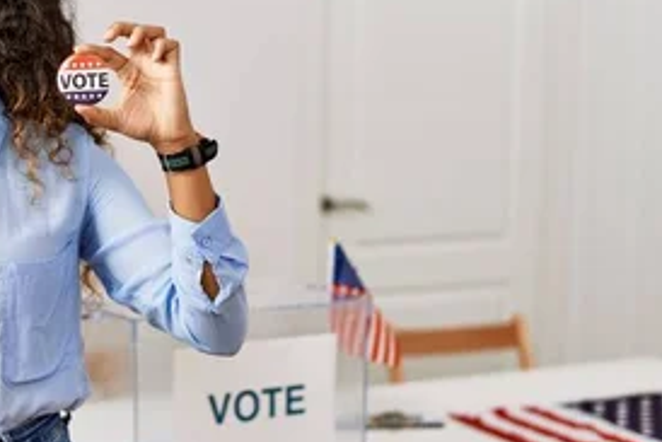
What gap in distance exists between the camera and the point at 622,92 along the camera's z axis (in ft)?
15.5

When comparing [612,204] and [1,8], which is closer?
[1,8]

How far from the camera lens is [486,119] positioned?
4.64 metres

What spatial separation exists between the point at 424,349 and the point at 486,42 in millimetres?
1574

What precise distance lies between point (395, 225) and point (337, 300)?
7.54 feet

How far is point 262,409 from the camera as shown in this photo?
6.56 feet

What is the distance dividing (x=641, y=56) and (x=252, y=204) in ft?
4.92

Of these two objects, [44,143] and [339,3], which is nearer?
[44,143]

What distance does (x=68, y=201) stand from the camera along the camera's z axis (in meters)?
1.17

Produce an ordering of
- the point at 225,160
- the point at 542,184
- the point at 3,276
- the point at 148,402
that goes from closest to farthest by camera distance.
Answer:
the point at 3,276 < the point at 148,402 < the point at 225,160 < the point at 542,184

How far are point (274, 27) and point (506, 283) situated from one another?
1311mm

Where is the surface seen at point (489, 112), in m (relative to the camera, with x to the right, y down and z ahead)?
(0.54, -0.38, 4.64)

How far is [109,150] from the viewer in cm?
127

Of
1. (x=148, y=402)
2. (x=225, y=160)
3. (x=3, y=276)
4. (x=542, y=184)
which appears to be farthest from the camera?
(x=542, y=184)

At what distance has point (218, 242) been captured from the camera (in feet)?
3.88

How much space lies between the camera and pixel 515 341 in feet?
11.9

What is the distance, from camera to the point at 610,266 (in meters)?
4.75

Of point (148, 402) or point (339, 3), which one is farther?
point (339, 3)

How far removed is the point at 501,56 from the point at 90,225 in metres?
3.58

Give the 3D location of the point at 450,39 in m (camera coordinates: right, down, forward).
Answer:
(0.40, -0.62, 4.54)

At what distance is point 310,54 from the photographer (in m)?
4.20

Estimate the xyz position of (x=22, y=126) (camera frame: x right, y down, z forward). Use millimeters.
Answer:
(-276, -85, 1152)

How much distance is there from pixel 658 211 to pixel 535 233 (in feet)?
1.43
